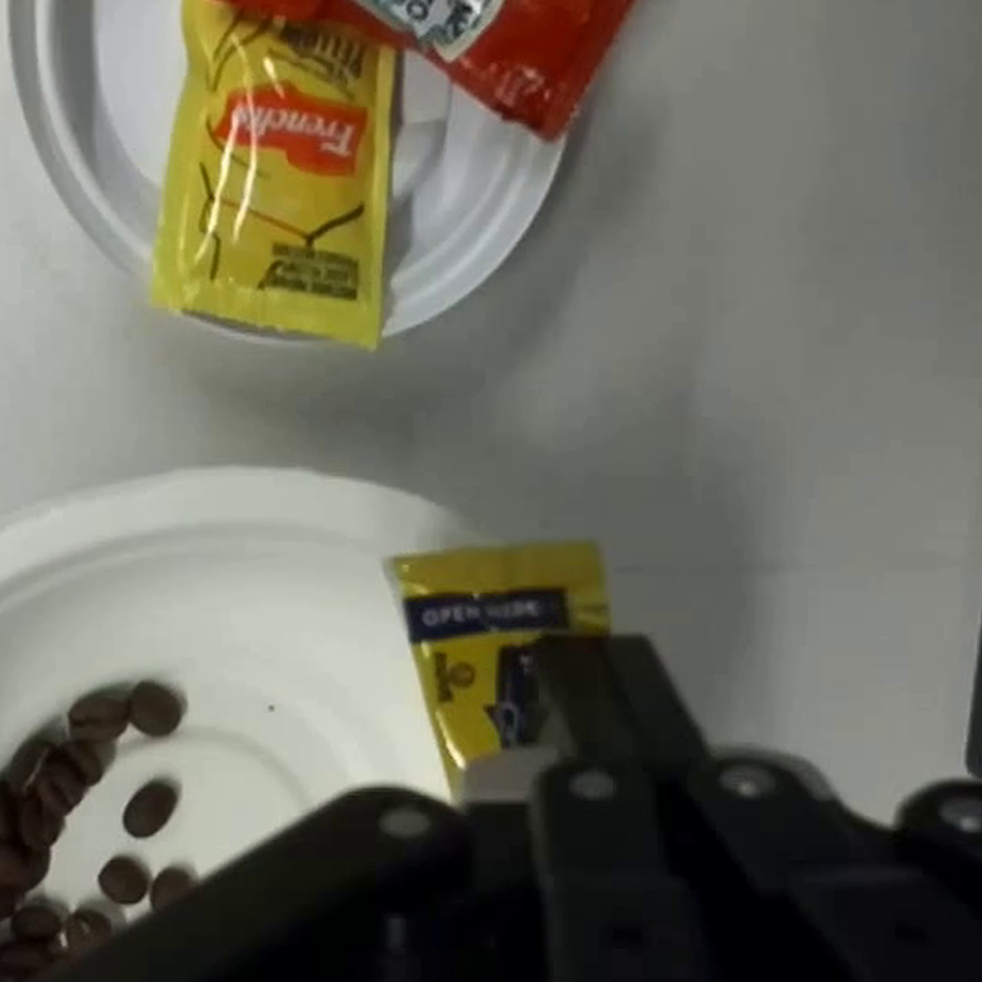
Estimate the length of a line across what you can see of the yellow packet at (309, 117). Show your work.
Physical span ~ 3.4 cm
Edges: (176, 103), (393, 126)
Span in the image = sqrt((393 - 176)**2 + (126 - 103)**2) = 218 px
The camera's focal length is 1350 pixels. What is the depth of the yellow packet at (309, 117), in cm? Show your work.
Depth = focal length * physical span / span in the image = 1350 * 3.4 / 218 = 21.1 cm
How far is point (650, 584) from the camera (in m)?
0.263
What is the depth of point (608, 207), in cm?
24.7
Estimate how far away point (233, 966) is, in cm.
10.1
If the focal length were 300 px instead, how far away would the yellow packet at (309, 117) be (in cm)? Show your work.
Depth = focal length * physical span / span in the image = 300 * 3.4 / 218 = 4.7 cm
